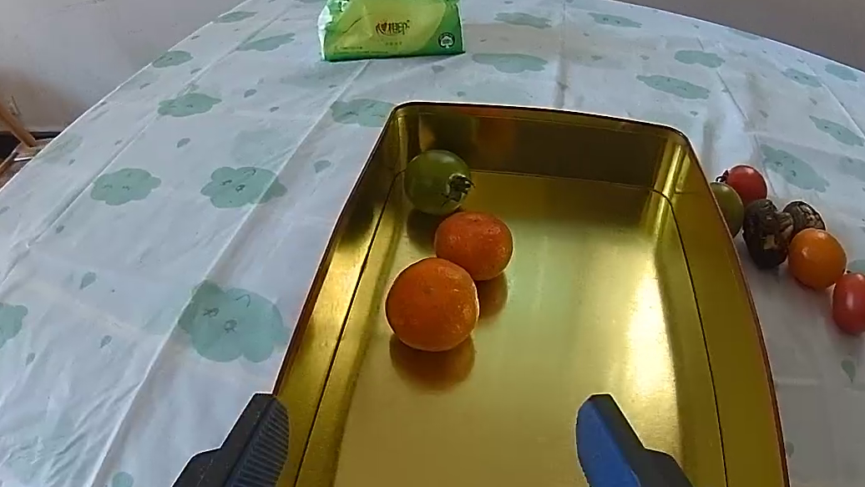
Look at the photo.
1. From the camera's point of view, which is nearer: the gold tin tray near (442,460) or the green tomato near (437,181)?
the gold tin tray
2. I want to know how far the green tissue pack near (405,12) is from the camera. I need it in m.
0.432 meters
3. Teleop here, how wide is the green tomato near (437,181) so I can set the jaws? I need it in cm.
3.6 centimeters
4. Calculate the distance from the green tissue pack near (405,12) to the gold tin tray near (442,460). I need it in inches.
15.5 inches
